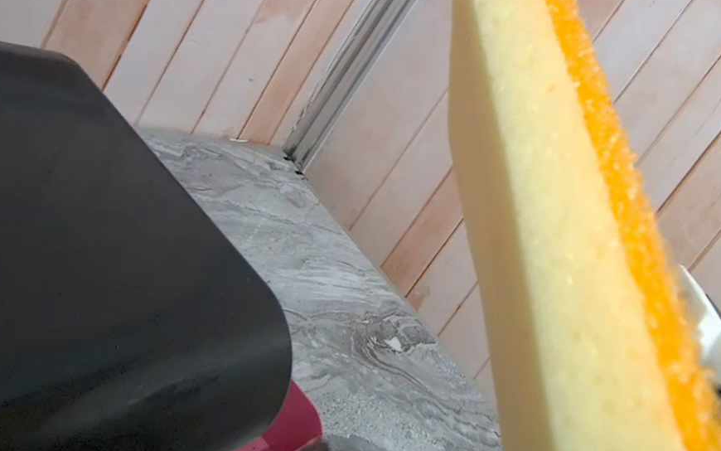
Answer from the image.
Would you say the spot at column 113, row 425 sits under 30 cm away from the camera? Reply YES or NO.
YES.

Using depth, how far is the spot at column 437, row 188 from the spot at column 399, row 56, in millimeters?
182 mm.

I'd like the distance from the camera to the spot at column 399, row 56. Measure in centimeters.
76.9 cm.

